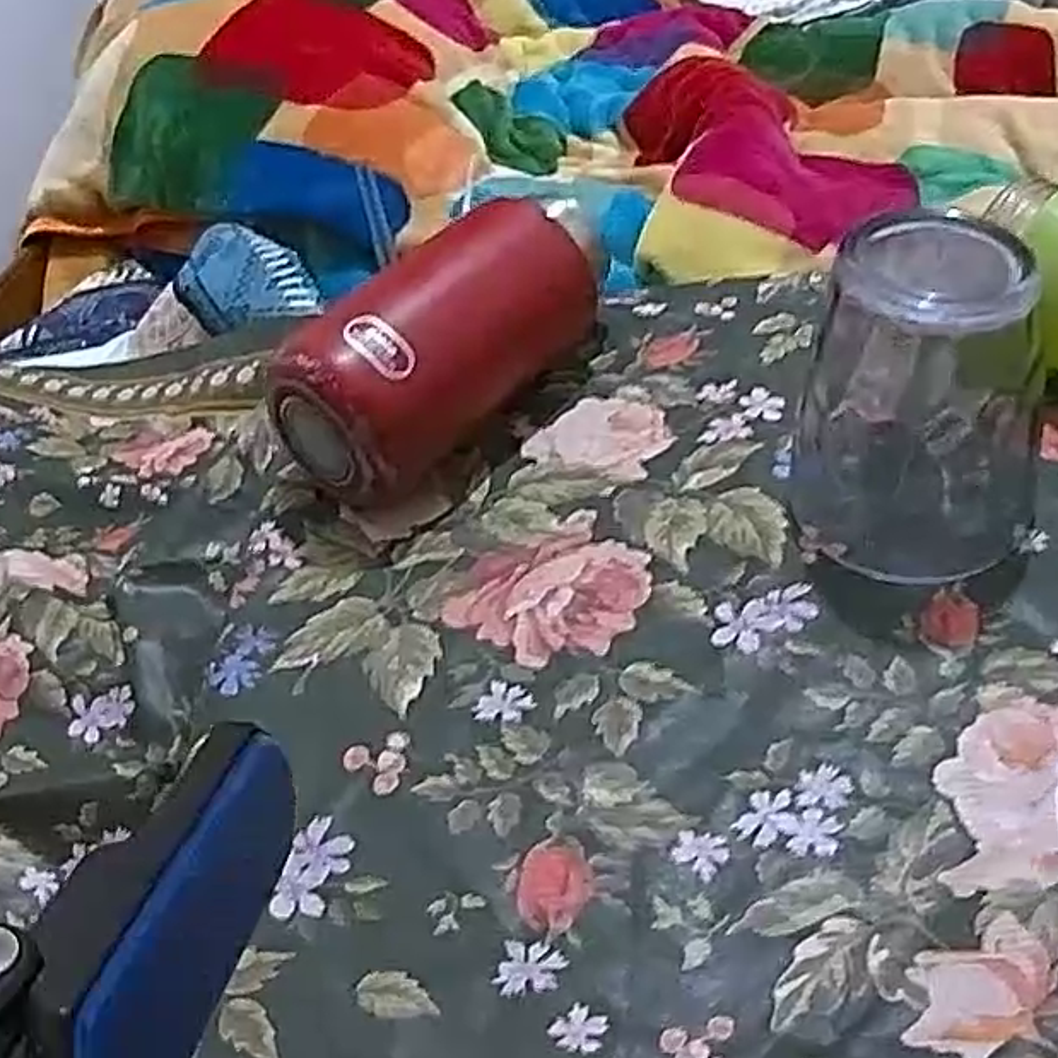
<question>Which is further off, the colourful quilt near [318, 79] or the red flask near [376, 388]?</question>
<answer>The colourful quilt is further.</answer>
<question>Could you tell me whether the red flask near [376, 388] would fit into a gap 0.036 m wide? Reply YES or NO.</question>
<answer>NO.</answer>
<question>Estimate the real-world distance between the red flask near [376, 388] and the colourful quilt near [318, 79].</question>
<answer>Best guess: 47.4 cm.</answer>
